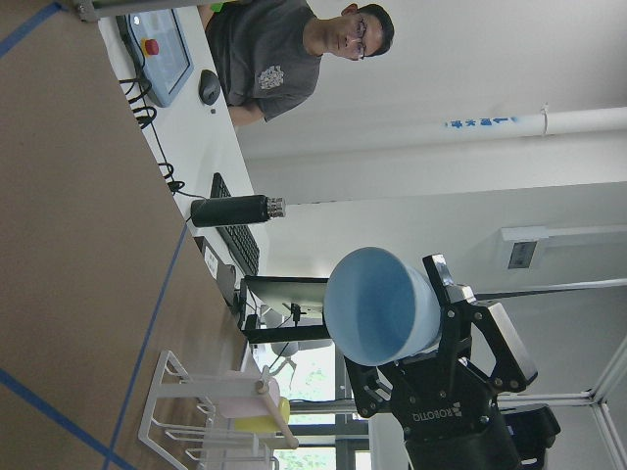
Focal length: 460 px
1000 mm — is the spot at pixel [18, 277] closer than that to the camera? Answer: yes
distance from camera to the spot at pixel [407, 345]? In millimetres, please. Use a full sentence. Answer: Seen from the camera, the spot at pixel [407, 345] lies at a depth of 280 mm.
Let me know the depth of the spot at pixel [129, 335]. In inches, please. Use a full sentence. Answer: From where the picture was taken, the spot at pixel [129, 335] is about 24.5 in away.
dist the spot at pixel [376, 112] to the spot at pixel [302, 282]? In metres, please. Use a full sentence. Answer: As the crow flies, the spot at pixel [376, 112] to the spot at pixel [302, 282] is 2.010 m.
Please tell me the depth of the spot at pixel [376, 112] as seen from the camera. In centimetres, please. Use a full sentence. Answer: Measured from the camera, the spot at pixel [376, 112] is 279.6 cm away.
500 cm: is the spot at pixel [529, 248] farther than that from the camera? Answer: no
